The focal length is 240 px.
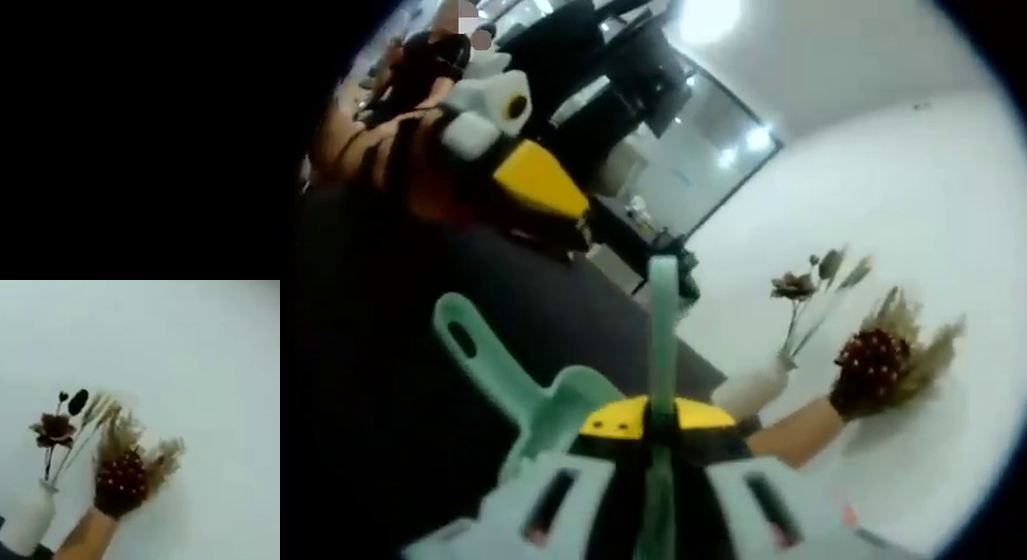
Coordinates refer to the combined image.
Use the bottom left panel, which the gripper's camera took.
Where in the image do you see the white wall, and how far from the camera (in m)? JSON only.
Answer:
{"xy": [217, 363], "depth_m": 0.752}

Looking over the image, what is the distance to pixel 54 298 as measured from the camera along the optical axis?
76.7 cm

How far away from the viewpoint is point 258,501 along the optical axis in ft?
1.97

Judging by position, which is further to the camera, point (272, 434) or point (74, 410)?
point (272, 434)

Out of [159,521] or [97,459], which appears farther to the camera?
[159,521]

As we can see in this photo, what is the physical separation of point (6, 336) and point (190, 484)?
2.375ft

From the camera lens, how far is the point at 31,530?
34.2 cm

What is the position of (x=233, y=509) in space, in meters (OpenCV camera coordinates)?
(0.252, 0.230, 0.580)

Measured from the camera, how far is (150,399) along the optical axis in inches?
25.95

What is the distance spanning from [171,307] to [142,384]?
37.2 centimetres

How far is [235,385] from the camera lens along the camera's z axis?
28.80 inches

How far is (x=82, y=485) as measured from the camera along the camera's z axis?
1.796 ft

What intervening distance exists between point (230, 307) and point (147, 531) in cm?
91.3

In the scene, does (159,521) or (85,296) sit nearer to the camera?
(159,521)

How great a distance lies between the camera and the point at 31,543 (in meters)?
0.34

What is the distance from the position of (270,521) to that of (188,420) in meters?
0.38

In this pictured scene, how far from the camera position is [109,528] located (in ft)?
1.28

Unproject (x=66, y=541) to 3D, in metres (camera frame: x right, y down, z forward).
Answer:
(-0.131, 0.210, 0.372)
